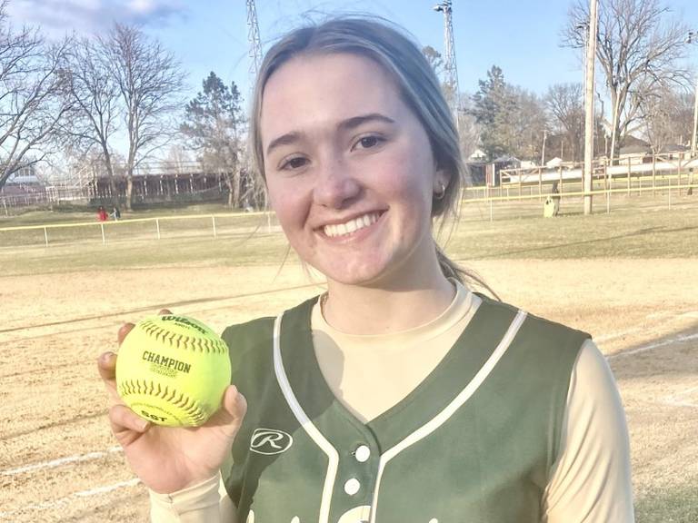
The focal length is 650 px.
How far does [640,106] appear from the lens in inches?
1731

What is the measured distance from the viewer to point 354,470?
50.7 inches

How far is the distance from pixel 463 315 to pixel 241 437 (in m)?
0.57

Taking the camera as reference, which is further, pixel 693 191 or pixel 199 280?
pixel 693 191

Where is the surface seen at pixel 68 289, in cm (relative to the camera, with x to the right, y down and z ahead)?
(-549, 54, 1264)

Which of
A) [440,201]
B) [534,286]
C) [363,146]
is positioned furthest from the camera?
[534,286]

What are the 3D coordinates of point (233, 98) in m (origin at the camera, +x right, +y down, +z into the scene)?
(-9.61, -13.53, 53.56)

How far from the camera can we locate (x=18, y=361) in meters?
7.00

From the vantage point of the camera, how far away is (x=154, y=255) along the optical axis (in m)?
18.8

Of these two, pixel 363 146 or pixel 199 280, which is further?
pixel 199 280

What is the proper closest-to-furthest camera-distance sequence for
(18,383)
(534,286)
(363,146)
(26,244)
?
(363,146) → (18,383) → (534,286) → (26,244)

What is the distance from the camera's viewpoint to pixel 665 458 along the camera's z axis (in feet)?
11.8

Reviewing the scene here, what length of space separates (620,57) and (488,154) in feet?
97.3

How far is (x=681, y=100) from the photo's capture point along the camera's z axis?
48.5 meters

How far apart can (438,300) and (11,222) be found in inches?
1473

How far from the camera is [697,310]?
7.32 metres

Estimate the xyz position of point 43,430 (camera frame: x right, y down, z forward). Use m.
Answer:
(-2.26, 1.25, 4.78)

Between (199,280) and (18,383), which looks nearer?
(18,383)

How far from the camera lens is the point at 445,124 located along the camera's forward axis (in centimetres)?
152

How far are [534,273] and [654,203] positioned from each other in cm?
1695

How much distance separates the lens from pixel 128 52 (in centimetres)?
4219

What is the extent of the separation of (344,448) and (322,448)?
2.0 inches

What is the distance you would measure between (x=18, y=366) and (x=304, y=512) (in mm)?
6492
